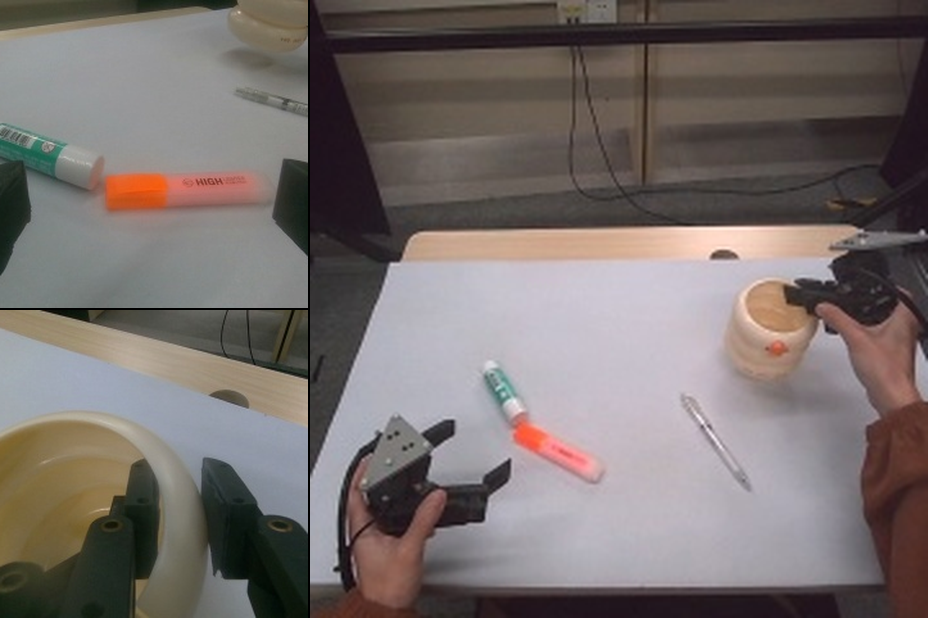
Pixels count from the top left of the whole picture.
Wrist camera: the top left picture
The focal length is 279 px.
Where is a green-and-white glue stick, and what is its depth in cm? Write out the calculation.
Location: (39, 153)
Opposite edges: (33, 169), (44, 136)
Apparent size = sqrt((44 - 33)^2 + (169 - 136)^2) = 35 px
True size ≈ 2.4 cm
Distance = focal length * true size / apparent size = 279 * 2.4 / 35 = 19.1 cm
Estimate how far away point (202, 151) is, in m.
0.24
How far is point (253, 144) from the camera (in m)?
0.25
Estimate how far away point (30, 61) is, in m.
0.34
